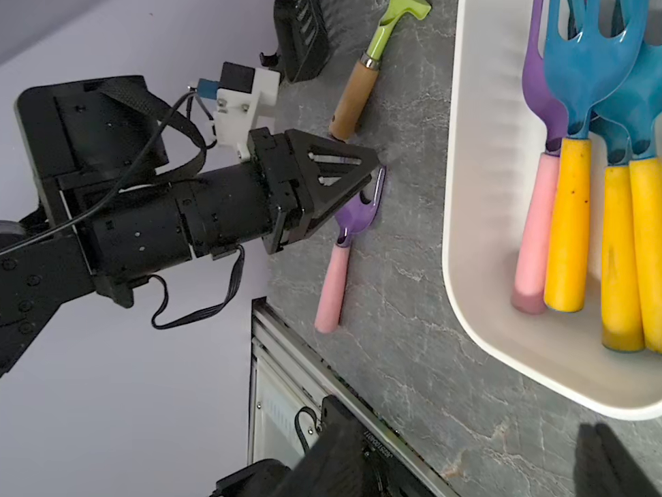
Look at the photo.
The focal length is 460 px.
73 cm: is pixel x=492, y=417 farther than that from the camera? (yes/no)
No.
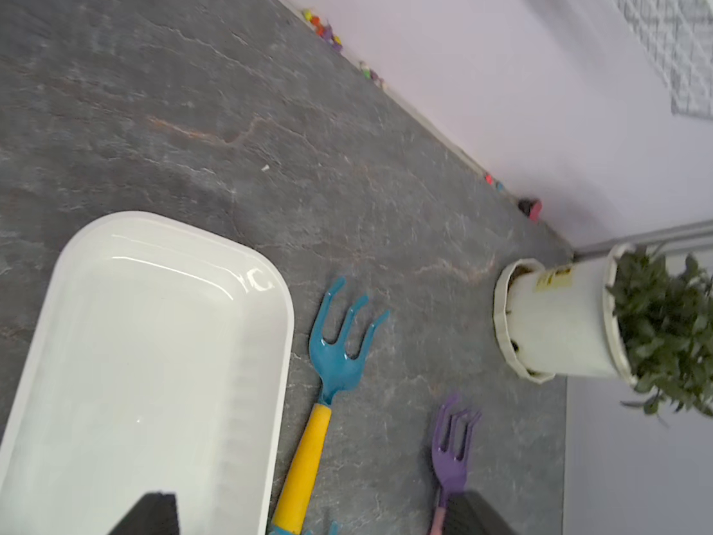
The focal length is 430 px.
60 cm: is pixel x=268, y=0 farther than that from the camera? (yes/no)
No.
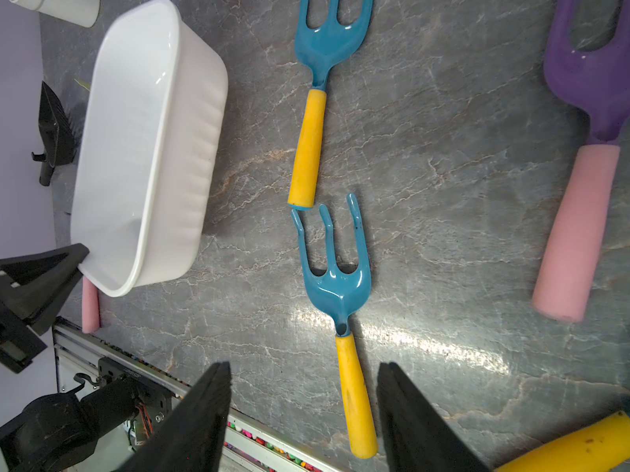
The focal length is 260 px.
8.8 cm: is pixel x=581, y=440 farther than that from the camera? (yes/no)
Yes.
